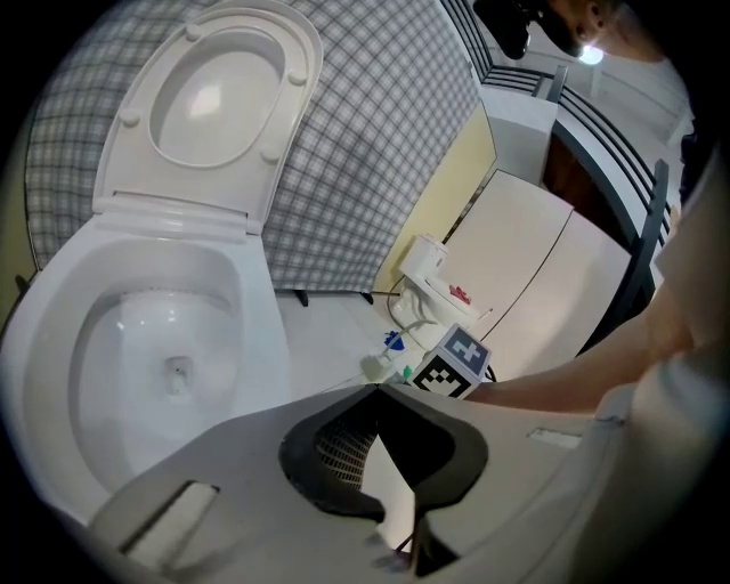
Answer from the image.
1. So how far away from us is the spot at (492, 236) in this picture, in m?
about 1.363 m
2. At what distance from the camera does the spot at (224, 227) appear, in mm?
about 272 mm
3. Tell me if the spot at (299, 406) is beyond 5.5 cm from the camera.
yes
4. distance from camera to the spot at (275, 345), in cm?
about 17.4 cm
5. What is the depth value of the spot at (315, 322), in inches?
about 33.7 in
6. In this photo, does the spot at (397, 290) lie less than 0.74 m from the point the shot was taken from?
no
